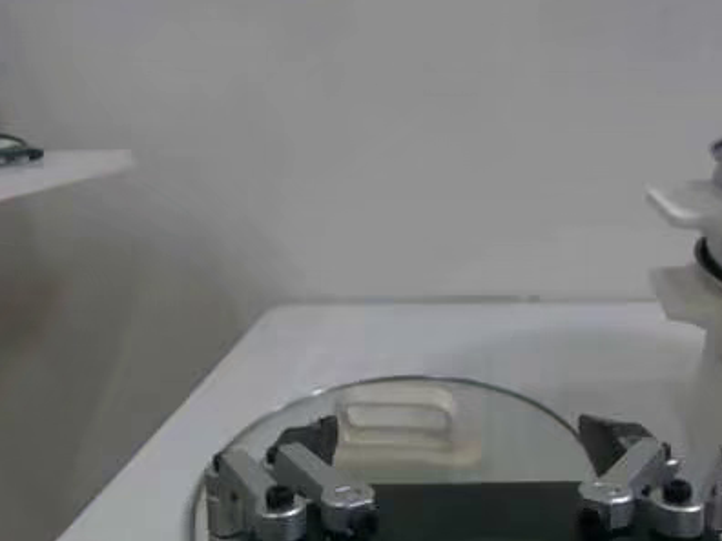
Is distance camera to the point at x=469, y=82 smaller than 40 inches? Yes or no?
Answer: yes
Does the point at x=226, y=0 appear deeper in the image than the point at x=717, y=365? Yes or no?
Answer: yes
Need depth of the point at x=79, y=161 from the camera.
Answer: around 24.5 inches
Between the point at x=412, y=354 and the point at x=154, y=306, which is nearer the lens?
Answer: the point at x=412, y=354
Depth estimate for the point at x=690, y=126, please.
Answer: around 24.7 inches
